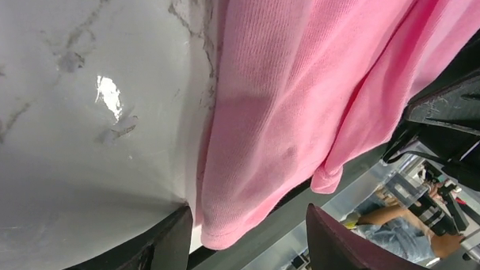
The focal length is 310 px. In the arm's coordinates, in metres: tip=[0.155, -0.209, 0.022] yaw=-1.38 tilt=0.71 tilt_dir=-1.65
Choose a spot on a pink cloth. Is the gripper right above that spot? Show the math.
Pink cloth: pixel (325, 61)
Where the gripper would land: (246, 212)
Offset right in the picture ~ 0.050 m
Offset up in the picture ~ 0.055 m
Picture right, in the arm's axes = (cos(yaw), sin(yaw)) = (cos(-1.38), sin(-1.38)) = (0.190, -0.982)
Picture up, in the arm's axes = (-sin(yaw), cos(yaw)) = (0.982, 0.190)
Move = offset right * picture right + offset up * picture up = 0.050 * (0.190, -0.982) + 0.055 * (0.982, 0.190) = (0.064, -0.039) m
Goal = tip + move = (0.155, -0.209) + (0.064, -0.039) = (0.219, -0.248) m
Distance to move = sqrt(0.064**2 + (-0.039)**2) = 0.075 m
Lined up (within 0.02 m)? 0.075 >= 0.02, so no
